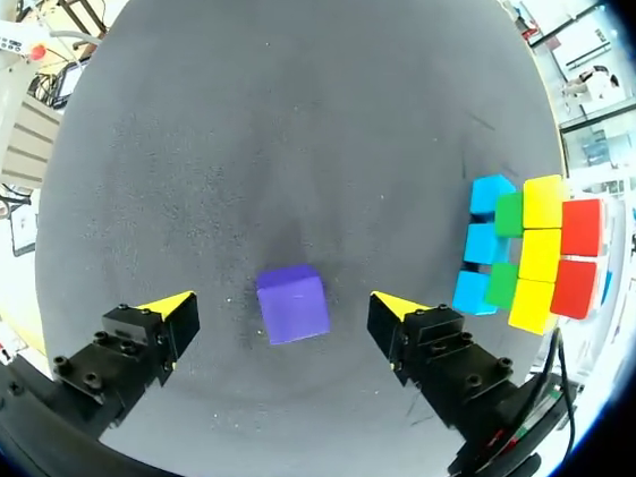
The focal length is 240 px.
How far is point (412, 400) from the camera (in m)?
0.137
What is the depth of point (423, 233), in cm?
14.1
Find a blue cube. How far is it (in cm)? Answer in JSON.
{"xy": [472, 284], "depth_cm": 13.2}
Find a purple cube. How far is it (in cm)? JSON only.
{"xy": [290, 294], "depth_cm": 9.8}
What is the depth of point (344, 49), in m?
0.141
